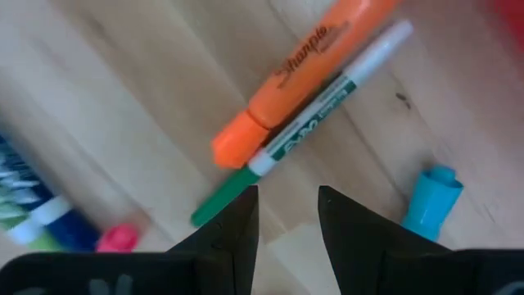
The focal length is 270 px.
Prompt: How long do you think the green marker at [355, 74] is (meters)? Leave out the unit.
Response: 0.138

Prompt: Compute the norm of the vector from the thick orange marker at [354, 17] to the green marker at [355, 74]. In meters, please. Leave out the unit.
Response: 0.022

Prompt: What's the camera depth reading for the green marker at [355, 74] (meters)? Leave out the unit.
Response: 0.110

Prompt: At what distance from the camera does the thick orange marker at [354, 17] appear (meters)? Leave out the unit.
Response: 0.097

